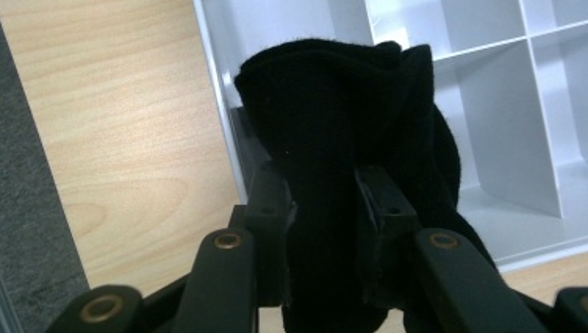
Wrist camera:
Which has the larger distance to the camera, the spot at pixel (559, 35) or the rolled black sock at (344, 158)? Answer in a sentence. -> Checking the spot at pixel (559, 35) against the rolled black sock at (344, 158), the farther from the camera turns out to be the spot at pixel (559, 35).
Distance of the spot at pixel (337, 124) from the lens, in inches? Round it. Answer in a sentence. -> In camera coordinates, the spot at pixel (337, 124) has a depth of 4 inches.
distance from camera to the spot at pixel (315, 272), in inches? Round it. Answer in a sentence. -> The distance between the lens and the spot at pixel (315, 272) is 4 inches.
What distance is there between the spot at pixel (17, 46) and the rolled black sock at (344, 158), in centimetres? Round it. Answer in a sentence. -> The distance separating the spot at pixel (17, 46) and the rolled black sock at (344, 158) is roughly 19 centimetres.
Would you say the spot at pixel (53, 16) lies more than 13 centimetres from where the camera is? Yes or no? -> yes
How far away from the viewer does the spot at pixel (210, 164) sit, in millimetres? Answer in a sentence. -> Measured from the camera, the spot at pixel (210, 164) is 189 millimetres away.
